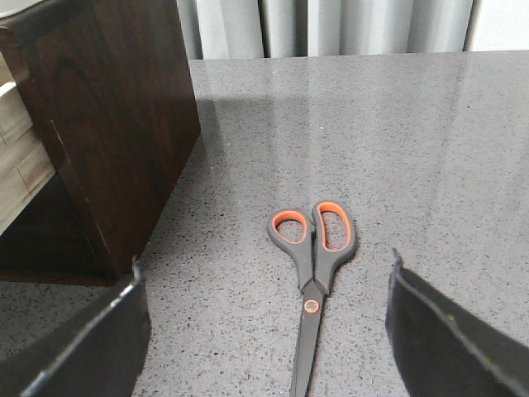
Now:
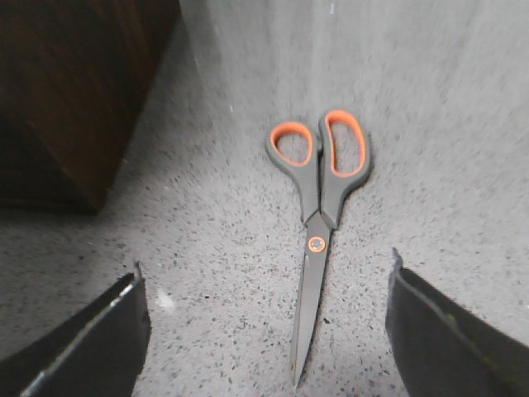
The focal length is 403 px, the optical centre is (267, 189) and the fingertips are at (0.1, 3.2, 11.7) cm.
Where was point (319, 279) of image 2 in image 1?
[314, 336]
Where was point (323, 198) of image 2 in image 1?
[316, 269]
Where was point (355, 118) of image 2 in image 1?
[342, 208]
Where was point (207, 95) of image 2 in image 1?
[220, 192]
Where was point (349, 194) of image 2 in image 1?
[339, 267]
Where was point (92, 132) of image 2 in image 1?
[129, 215]
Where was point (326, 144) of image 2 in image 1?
[318, 226]
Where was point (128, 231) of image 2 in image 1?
[149, 299]
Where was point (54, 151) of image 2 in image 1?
[101, 224]
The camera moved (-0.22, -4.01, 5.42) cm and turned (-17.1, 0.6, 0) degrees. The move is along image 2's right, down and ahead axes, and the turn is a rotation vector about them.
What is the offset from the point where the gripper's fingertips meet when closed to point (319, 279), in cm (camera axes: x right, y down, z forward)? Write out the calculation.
In image 1: (314, 336)
Lens distortion: small
Without the rotation = (314, 336) rotated by (17.1, -0.6, 0) degrees = (307, 210)
Disparity in y = 210 − 279 = -69 px
Pixels from centre = 210 − 189 = 21 px
Depth = (focal length × move down − pixels from centre × move ahead) / disparity = (403 × (-4.01) − 21 × 5.42) / (-69) = (-1616.03 − 113.82) / (-69) = -1729.85 / (-69) = 25.1 cm
Right of the camera = (x − centre x) × depth / focal length = (319 − 267) × 25.1 / 403 = 3.2 cm
Down from the camera = (y − centre y) × depth / focal length = (279 − 189) × 25.1 / 403 = 5.6 cm
From the fingertips = (right, down, depth) − fingertips = (3.2, 5.6, 25.1) − (0.1, 3.2, 11.7) = (3.1, 2.4, 13.4) cm
Between the fingers? no
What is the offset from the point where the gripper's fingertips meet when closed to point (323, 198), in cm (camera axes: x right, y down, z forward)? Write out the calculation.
In image 1: (316, 269)
Lens distortion: small
Without the rotation = (316, 269) rotated by (17.1, -0.6, 0) degrees = (311, 148)
Disparity in y = 148 − 198 = -50 px
Pixels from centre = 148 − 189 = -41 px
Depth = (focal length × move down − pixels from centre × move ahead) / disparity = (403 × (-4.01) − (-41) × 5.42) / (-50) = (-1616.03 − (-222.22)) / (-50) = -1393.81 / (-50) = 27.9 cm
Right of the camera = (x − centre x) × depth / focal length = (323 − 267) × 27.9 / 403 = 3.9 cm
Down from the camera = (y − centre y) × depth / focal length = (198 − 189) × 27.9 / 403 = 0.6 cm
From the fingertips = (right, down, depth) − fingertips = (3.9, 0.6, 27.9) − (0.1, 3.2, 11.7) = (3.8, -2.6, 16.2) cm
Between the fingers? no
